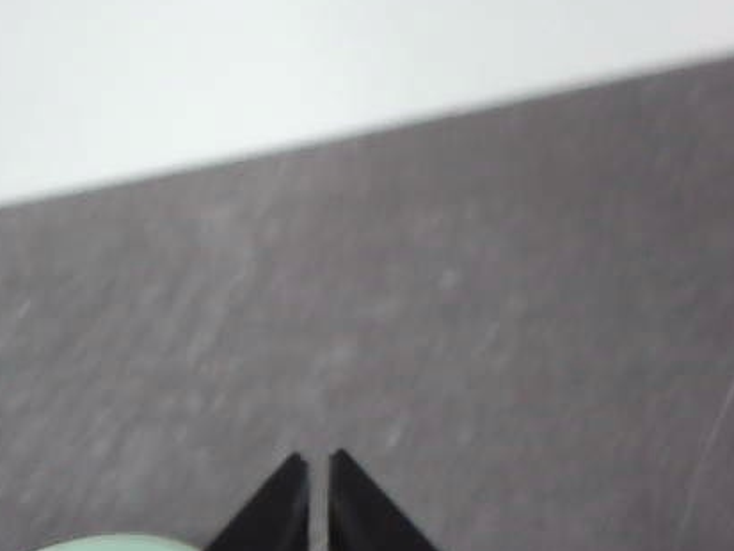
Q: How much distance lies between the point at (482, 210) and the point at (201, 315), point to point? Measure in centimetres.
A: 20.3 cm
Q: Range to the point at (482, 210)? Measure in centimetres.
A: 55.3 cm
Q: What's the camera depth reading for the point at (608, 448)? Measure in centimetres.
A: 35.2 cm
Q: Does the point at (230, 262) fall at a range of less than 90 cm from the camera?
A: Yes
